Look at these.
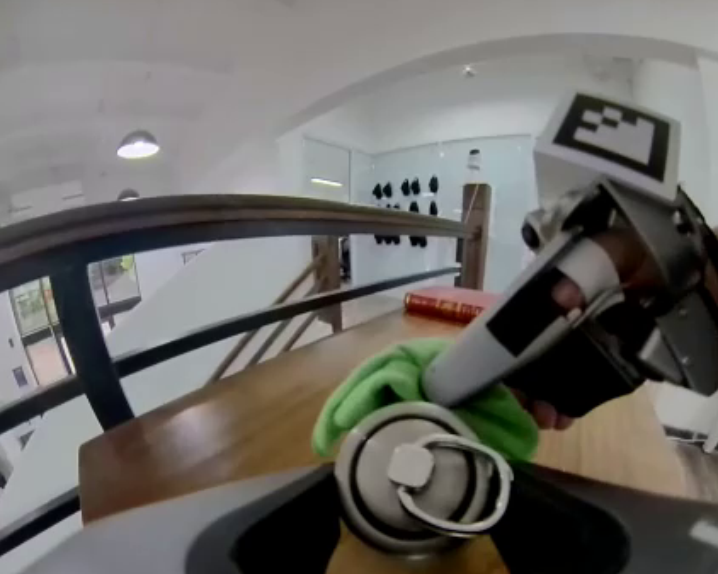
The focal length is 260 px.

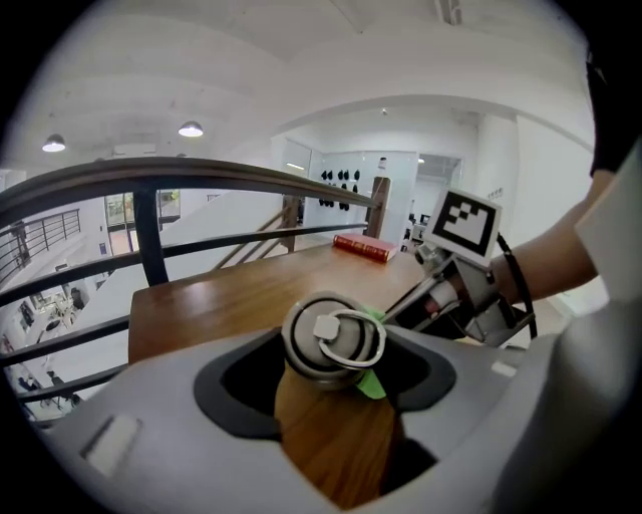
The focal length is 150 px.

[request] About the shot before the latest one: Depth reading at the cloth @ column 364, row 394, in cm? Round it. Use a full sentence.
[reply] The cloth @ column 364, row 394 sits 12 centimeters from the camera.
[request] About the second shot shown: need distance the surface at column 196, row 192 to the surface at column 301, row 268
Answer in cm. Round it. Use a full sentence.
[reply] In the real scene, the surface at column 196, row 192 and the surface at column 301, row 268 are separated by 635 centimeters, point to point.
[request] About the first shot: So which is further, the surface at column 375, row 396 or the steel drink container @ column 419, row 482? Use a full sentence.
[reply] Checking the surface at column 375, row 396 against the steel drink container @ column 419, row 482, the farther from the camera turns out to be the surface at column 375, row 396.
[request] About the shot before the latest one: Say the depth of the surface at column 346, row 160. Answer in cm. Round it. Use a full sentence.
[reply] The depth of the surface at column 346, row 160 is 384 centimeters.
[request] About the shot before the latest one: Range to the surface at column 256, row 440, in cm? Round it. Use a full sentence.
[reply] Seen from the camera, the surface at column 256, row 440 lies at a depth of 24 centimeters.
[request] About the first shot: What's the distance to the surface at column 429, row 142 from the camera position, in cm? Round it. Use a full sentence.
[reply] Seen from the camera, the surface at column 429, row 142 lies at a depth of 340 centimeters.
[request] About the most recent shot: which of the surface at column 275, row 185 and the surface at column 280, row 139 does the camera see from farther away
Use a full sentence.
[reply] Of the surface at column 275, row 185 and the surface at column 280, row 139, the more distant from the viewpoint is the surface at column 280, row 139.
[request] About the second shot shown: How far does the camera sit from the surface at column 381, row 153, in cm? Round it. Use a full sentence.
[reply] The surface at column 381, row 153 has a depth from the camera of 289 centimeters.
